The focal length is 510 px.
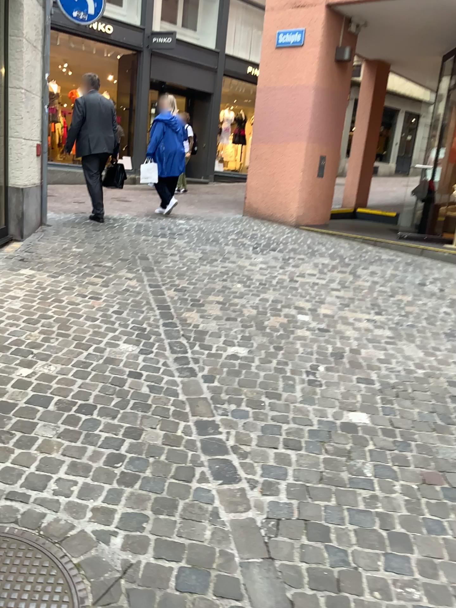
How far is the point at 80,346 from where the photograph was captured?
118 inches

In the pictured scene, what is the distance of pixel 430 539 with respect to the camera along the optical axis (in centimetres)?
185

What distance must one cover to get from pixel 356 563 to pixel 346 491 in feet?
1.17

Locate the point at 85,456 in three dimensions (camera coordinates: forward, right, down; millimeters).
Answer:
(2088, -582, 652)

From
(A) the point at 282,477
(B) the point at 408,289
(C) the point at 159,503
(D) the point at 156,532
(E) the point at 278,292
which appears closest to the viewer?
(D) the point at 156,532

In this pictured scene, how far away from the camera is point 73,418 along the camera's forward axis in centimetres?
232

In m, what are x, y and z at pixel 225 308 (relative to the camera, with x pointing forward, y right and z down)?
(3.92, -0.01, 0.09)

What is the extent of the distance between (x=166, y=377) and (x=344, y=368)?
1.10 m

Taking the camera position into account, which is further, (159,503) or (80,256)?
(80,256)

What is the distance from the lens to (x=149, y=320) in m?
3.54

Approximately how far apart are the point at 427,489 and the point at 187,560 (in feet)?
3.46

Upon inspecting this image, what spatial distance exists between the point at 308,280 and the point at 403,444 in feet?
8.47

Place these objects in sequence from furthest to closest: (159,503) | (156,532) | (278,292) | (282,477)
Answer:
(278,292) → (282,477) → (159,503) → (156,532)

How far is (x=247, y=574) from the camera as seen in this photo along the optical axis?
5.43ft

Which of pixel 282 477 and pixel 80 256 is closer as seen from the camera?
pixel 282 477

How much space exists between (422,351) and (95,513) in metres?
2.45

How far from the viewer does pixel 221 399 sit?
2668 mm

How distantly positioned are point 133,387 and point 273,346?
1.04m

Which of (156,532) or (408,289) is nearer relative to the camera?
(156,532)

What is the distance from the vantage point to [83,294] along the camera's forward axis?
3.83 metres

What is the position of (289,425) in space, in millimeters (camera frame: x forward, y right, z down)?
(2492, 307, 627)

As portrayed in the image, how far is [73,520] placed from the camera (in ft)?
5.81

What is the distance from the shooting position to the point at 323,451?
231cm
